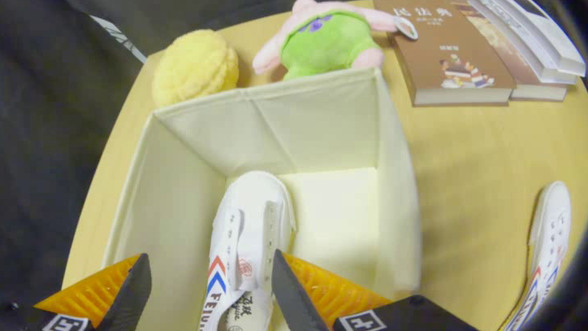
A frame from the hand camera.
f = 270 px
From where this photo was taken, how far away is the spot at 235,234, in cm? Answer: 25 centimeters.
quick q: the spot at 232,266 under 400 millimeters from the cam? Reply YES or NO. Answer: YES
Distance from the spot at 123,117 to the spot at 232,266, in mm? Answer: Looks like 506 millimeters.
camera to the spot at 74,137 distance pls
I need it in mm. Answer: Estimated at 498 millimeters.
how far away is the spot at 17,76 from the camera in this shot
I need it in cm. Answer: It's about 32 centimeters away.
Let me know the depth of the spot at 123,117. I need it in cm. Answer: That's 53 centimeters.
